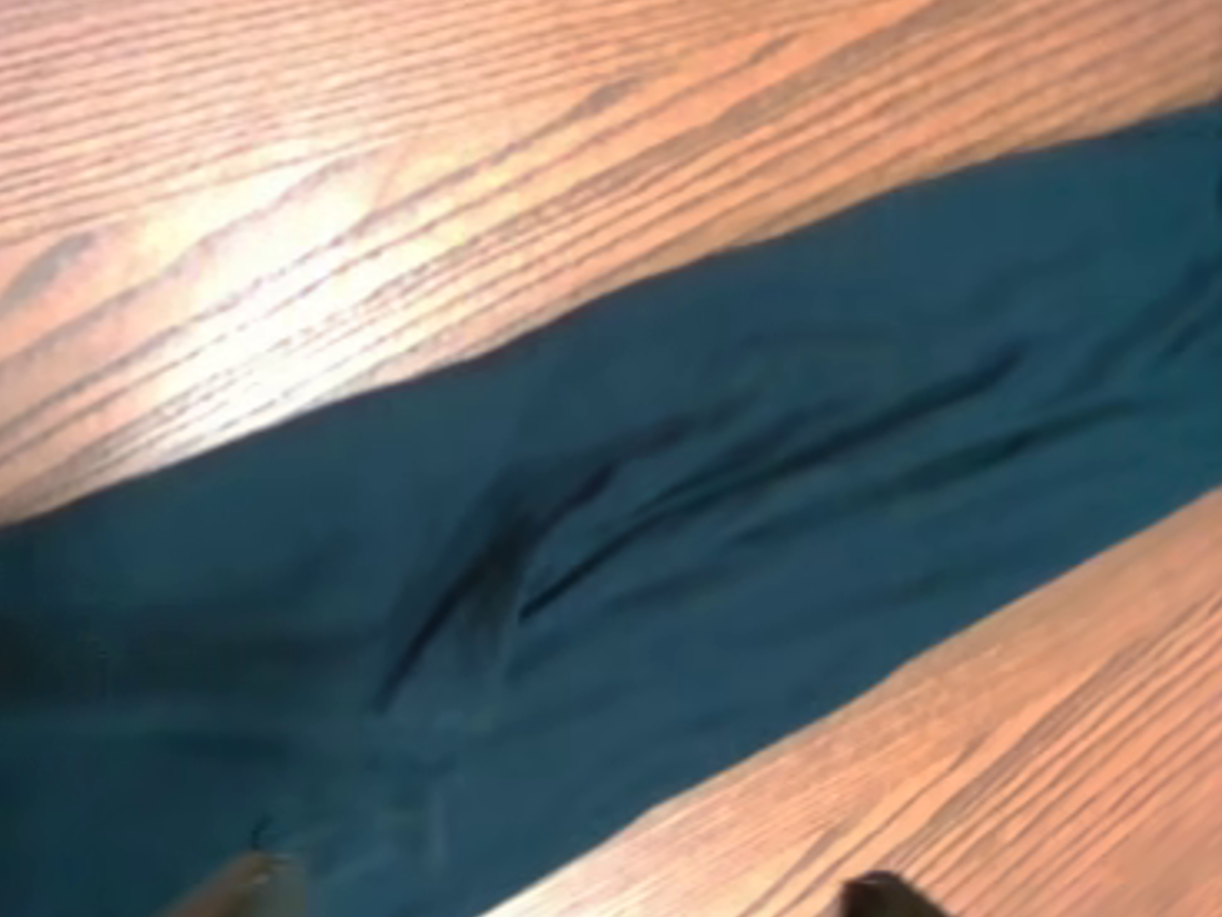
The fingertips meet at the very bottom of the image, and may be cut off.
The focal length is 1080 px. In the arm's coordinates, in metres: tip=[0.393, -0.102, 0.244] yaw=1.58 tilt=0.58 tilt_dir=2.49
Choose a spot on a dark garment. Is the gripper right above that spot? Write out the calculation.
Dark garment: pixel (390, 642)
Spot straight below the gripper: (259, 632)
Offset right in the image ≈ 0.040 m
Offset up in the image ≈ -0.004 m
Image right, in the arm's axes = (cos(yaw), sin(yaw)) = (cos(1.58), sin(1.58)) = (-0.009, 1.000)
Image up, in the arm's axes = (-sin(yaw), cos(yaw)) = (-1.000, -0.009)
Move = offset right · image right + offset up · image up = 0.040 · (-0.009, 1.000) + (-0.004) · (-1.000, -0.009) = (0.004, 0.040) m
Target = tip + move = (0.393, -0.102) + (0.004, 0.040) = (0.397, -0.062) m
Length of the move = √(0.004² + 0.040²) = 0.040 m
Lined up (within 0.02 m)? 0.040 ≥ 0.02, so no
